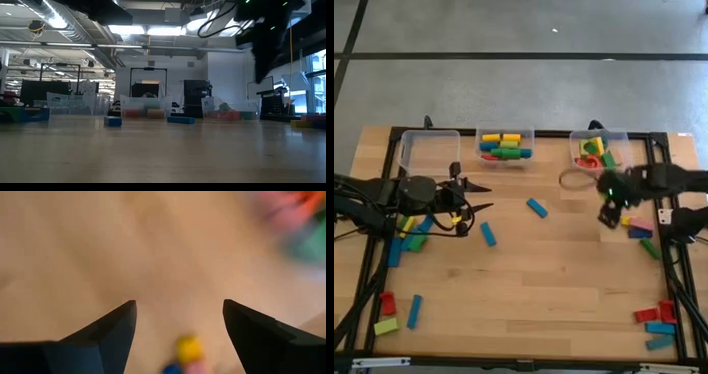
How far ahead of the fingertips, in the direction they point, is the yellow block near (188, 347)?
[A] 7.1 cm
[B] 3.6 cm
[A]
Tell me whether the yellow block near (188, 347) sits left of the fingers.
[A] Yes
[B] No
[B]
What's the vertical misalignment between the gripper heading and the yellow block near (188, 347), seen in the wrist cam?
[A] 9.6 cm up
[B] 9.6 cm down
[B]
